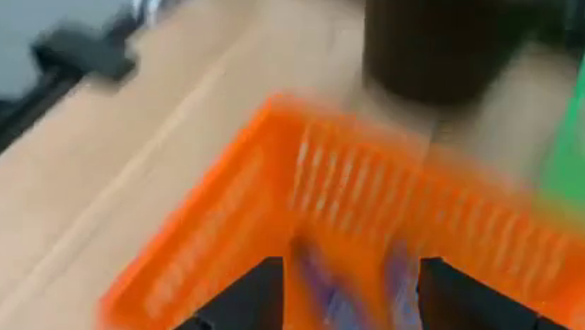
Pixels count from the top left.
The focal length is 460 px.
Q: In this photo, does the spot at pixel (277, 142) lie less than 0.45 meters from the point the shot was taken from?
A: Yes
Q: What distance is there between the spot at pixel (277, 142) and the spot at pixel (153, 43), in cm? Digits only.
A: 15.3
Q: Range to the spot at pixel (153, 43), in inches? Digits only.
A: 11.9
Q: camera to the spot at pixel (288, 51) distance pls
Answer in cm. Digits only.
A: 31.1
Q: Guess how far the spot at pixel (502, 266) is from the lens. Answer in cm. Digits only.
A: 18.4
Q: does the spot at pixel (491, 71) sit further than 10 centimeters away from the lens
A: Yes
